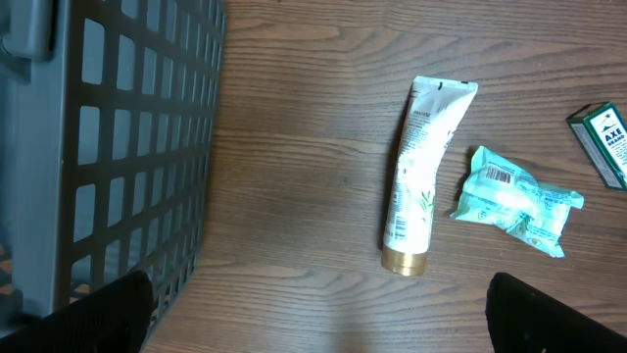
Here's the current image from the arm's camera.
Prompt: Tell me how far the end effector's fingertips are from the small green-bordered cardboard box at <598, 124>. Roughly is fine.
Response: It measures 38 cm.

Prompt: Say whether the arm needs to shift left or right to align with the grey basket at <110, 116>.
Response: I'm going with left.

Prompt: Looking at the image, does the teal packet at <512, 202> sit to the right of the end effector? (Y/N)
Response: Y

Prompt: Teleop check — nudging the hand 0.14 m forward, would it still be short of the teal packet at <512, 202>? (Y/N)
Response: Y

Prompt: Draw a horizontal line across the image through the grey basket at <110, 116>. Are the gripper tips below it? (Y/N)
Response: Y.

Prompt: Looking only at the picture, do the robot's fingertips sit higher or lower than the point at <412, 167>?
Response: The robot's fingertips are lower in the picture.

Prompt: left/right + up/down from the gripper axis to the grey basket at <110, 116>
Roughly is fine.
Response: To center the grey basket at <110, 116> on the tool axis, the gripper moves 10 cm to the left and 3 cm up.

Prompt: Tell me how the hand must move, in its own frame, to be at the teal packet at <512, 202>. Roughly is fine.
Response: It's 20 cm to the right, 9 cm down and 21 cm forward.

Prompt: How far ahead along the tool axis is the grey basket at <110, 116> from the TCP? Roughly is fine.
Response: Approx. 8 cm.

